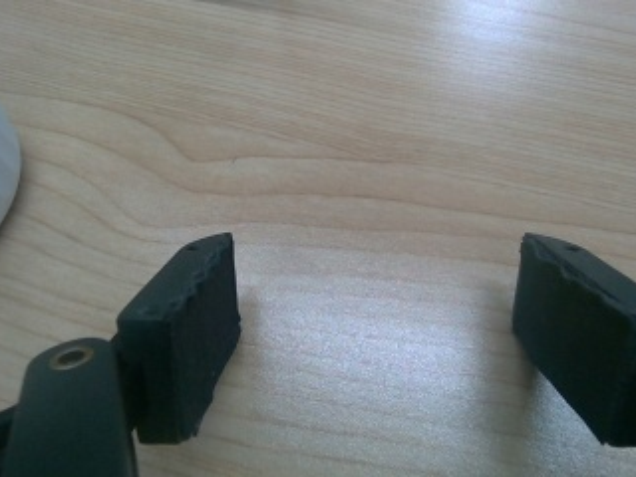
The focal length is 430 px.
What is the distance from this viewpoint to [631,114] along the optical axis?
0.455 feet

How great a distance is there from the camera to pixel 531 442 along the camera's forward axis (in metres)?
0.097

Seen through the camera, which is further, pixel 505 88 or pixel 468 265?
pixel 505 88

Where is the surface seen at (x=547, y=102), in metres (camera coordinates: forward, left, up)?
(0.142, -0.078, 0.046)

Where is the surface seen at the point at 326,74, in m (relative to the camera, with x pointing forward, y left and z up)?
(0.151, -0.003, 0.058)

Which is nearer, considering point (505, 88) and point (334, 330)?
point (334, 330)

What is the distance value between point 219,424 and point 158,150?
85 millimetres

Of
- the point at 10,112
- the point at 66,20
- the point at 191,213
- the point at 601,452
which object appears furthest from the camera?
the point at 66,20

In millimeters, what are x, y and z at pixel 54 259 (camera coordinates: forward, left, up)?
(123, 73, -6)

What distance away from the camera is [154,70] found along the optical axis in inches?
6.14

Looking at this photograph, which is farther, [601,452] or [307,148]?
[307,148]

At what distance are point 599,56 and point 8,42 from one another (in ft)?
0.715

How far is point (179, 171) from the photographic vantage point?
0.443 ft

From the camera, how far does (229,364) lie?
10.9cm

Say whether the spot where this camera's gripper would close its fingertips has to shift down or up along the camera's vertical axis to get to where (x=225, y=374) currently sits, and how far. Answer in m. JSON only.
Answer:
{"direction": "down", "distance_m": 0.027}

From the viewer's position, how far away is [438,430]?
9.9 centimetres

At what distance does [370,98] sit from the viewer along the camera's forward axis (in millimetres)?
146

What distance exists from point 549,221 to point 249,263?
0.287 ft

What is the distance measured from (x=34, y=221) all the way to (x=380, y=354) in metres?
0.106

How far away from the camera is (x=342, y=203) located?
12.8cm

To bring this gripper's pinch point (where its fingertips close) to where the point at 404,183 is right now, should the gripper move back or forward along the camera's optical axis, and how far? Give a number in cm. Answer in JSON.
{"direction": "forward", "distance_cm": 1.8}

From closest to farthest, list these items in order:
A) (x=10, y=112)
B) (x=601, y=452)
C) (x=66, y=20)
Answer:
(x=601, y=452) < (x=10, y=112) < (x=66, y=20)

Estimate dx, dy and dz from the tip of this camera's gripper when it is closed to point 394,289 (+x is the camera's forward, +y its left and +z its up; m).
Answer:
(0.004, -0.006, -0.007)

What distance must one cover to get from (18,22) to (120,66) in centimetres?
5.2

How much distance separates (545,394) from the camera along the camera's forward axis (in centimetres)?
10.2

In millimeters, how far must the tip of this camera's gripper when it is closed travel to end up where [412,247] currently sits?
16

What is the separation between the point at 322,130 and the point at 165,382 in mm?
97
